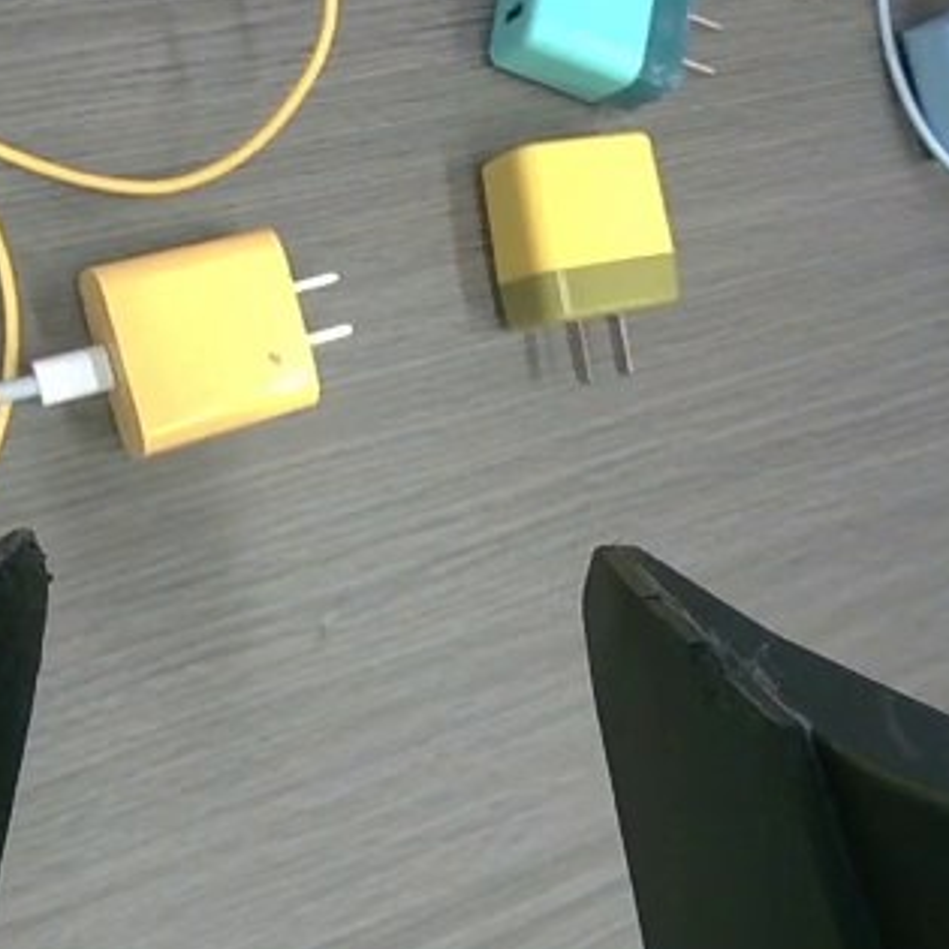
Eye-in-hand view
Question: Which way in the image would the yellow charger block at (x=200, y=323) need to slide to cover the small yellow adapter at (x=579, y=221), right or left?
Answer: right

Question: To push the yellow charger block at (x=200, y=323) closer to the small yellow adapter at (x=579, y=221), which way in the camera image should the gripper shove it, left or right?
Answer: right

